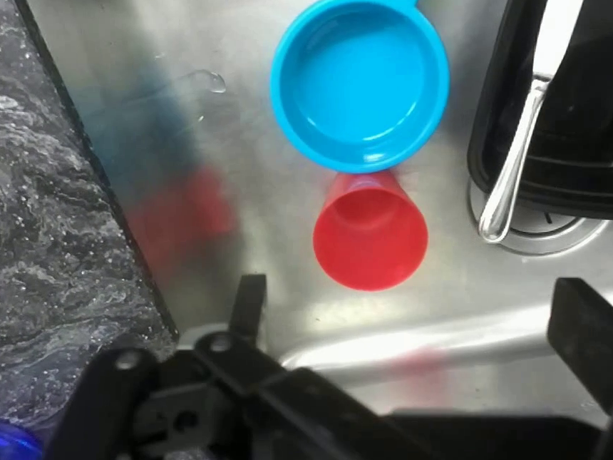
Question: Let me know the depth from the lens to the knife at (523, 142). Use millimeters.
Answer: 362 mm

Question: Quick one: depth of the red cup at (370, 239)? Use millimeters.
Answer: 400 mm

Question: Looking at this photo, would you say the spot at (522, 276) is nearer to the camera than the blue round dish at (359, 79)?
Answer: Nope

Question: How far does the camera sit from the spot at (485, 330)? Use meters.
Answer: 0.456 m

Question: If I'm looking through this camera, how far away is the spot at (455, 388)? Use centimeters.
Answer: 43.6 cm

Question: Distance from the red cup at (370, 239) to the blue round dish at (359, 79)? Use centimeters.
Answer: 11.9 cm

